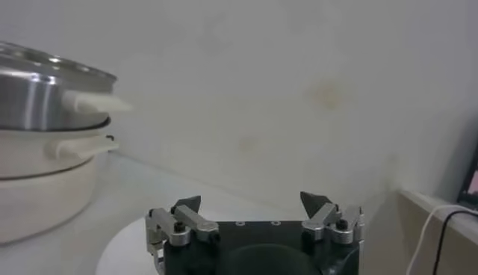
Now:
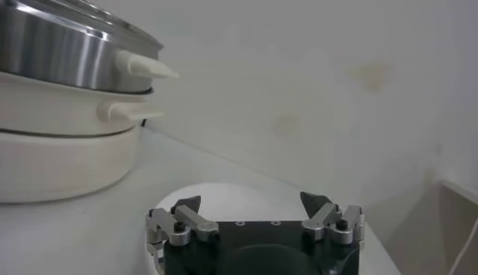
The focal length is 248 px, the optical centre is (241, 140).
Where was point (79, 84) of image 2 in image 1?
[27, 127]
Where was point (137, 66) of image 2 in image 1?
[84, 105]
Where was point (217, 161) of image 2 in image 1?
[186, 183]
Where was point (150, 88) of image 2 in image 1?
[107, 119]
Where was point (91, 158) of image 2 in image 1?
[43, 195]
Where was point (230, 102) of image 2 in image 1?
[196, 124]
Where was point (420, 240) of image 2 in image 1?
[384, 247]
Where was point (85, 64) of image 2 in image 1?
[31, 108]
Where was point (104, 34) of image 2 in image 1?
[51, 77]
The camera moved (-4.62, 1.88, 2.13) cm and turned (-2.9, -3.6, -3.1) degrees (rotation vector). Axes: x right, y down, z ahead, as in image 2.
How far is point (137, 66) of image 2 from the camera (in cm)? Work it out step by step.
In image 1: (84, 105)
Lens distortion: small
Without the rotation = (84, 105) rotated by (2.9, 3.6, 3.1) degrees = (106, 86)
Shift in x = 106 − 137 = -31 px
Pixels from centre = 106 − 241 = -135 px
Depth = (focal length × move right − pixels from centre × move ahead) / shift = (248 × (-4.62) − (-135) × 2.13) / (-31) = (-1145.76 − (-287.55)) / (-31) = -858.21 / (-31) = 27.7 cm
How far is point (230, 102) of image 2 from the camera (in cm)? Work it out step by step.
In image 1: (196, 124)
Lens distortion: small
Without the rotation = (196, 124) rotated by (2.9, 3.6, 3.1) degrees = (213, 110)
Shift in x = 213 − 230 = -17 px
Pixels from centre = 213 − 241 = -28 px
Depth = (focal length × move right − pixels from centre × move ahead) / shift = (248 × (-4.62) − (-28) × 2.13) / (-17) = (-1145.76 − (-59.64)) / (-17) = -1086.12 / (-17) = 63.9 cm
